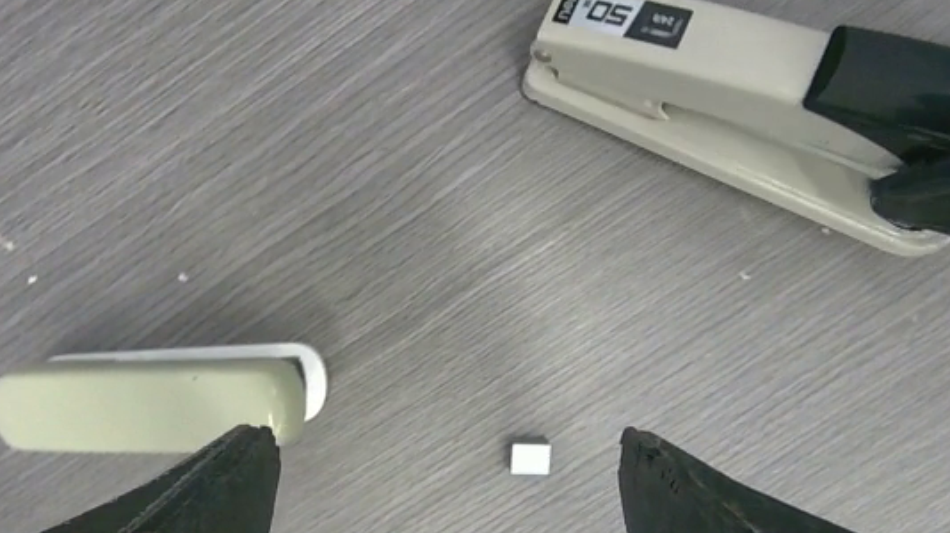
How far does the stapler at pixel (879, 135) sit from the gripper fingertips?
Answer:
143 millimeters.
